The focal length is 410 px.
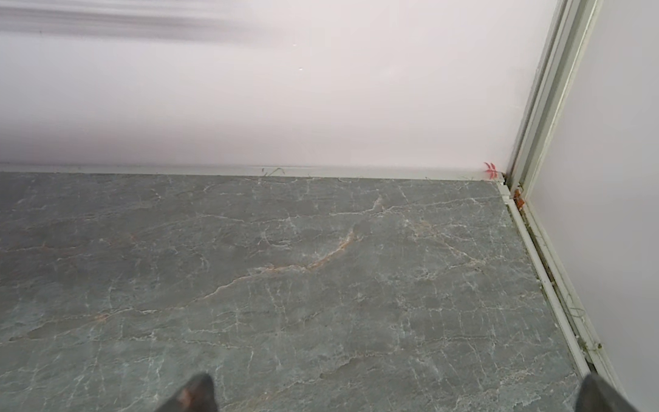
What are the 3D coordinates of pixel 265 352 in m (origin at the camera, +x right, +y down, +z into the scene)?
(-0.057, 0.126, 0.412)

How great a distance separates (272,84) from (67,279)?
292 millimetres

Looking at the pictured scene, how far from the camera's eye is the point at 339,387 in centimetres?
38.6

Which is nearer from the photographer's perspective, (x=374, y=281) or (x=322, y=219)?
(x=374, y=281)

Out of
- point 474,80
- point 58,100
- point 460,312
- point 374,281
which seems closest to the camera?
point 460,312

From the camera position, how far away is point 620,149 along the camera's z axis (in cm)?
38.6

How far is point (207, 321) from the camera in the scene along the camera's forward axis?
43.6 cm

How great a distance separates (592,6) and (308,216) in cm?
40.7

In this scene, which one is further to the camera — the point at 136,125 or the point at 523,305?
the point at 136,125

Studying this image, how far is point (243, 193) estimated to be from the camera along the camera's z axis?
0.56m

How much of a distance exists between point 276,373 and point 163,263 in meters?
0.18

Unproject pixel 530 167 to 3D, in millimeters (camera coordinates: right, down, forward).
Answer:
(292, -52, 551)

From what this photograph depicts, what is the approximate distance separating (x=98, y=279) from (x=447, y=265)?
1.235ft

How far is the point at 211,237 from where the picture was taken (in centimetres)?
51.0

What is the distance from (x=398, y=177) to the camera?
0.59 metres

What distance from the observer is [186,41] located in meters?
0.50

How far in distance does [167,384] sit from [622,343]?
43.5 centimetres

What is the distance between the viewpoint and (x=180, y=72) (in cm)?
52.2

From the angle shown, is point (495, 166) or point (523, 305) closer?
point (523, 305)

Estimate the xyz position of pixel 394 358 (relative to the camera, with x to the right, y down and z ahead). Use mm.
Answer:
(66, 136, 403)

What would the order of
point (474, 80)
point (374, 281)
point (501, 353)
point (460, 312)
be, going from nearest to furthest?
point (501, 353) < point (460, 312) < point (374, 281) < point (474, 80)

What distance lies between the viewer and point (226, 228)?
519mm

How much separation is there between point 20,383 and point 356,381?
28.3cm
